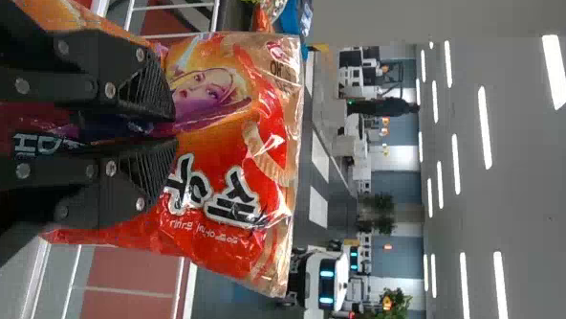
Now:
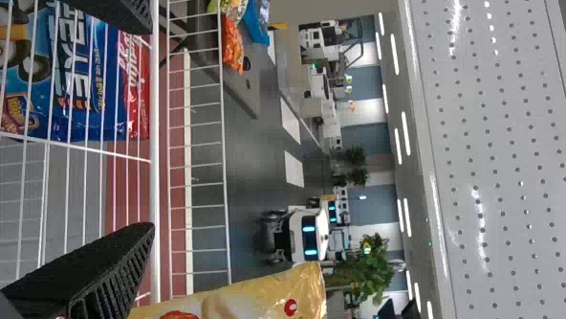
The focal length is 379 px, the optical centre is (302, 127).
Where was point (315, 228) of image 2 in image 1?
[333, 274]
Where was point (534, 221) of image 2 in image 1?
out of view
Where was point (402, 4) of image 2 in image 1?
out of view
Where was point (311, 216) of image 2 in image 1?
[331, 259]
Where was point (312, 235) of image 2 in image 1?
[329, 281]
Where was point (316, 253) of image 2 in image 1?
[332, 302]
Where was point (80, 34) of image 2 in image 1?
out of view
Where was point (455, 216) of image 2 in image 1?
out of view
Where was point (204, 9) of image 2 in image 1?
out of view
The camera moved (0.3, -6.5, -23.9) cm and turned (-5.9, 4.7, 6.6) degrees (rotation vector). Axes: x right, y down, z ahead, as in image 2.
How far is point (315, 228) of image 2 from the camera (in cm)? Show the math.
Match in image 1: (333, 274)
Lens distortion: small
Without the rotation = (333, 274) rotated by (5.9, -4.7, -6.6) degrees = (315, 228)
Disparity in x = 315 - 315 = 0 px, too small to triangulate
Estimated depth ~ 422.7 cm
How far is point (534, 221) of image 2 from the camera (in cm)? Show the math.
Match in image 1: out of view, so can't triangulate
Estimated depth ~ 42.0 cm
